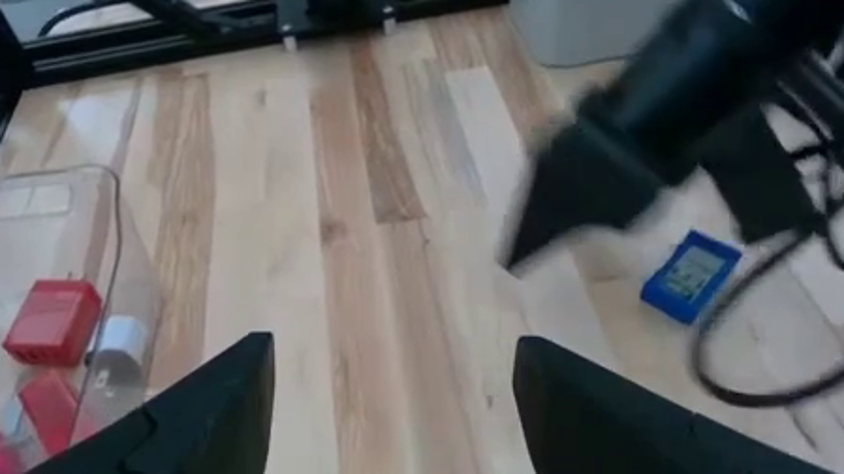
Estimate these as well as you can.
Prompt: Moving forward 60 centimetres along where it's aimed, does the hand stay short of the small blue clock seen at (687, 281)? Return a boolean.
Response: false

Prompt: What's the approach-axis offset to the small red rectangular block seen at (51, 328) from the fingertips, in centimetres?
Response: 27.2 centimetres

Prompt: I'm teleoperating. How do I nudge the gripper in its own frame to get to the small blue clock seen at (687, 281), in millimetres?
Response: right 211 millimetres, down 95 millimetres and forward 262 millimetres

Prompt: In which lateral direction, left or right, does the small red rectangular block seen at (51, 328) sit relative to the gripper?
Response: left

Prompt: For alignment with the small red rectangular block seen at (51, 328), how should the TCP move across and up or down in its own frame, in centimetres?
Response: left 20.6 centimetres and down 13.4 centimetres

